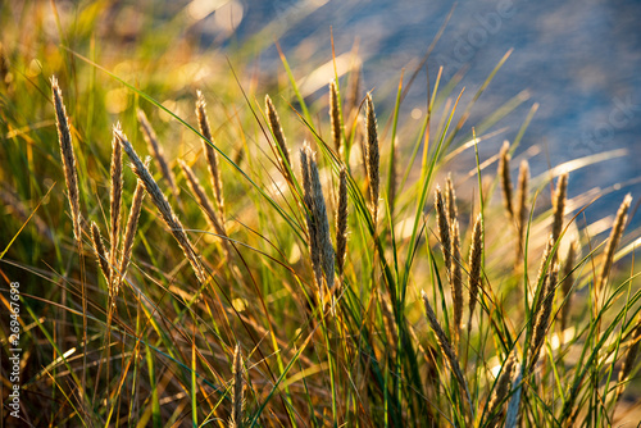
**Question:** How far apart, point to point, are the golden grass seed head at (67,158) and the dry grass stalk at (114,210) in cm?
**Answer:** 6.8 cm

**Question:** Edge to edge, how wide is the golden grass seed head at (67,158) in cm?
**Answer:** 1.2 cm

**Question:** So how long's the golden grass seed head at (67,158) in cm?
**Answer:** 16.1 cm

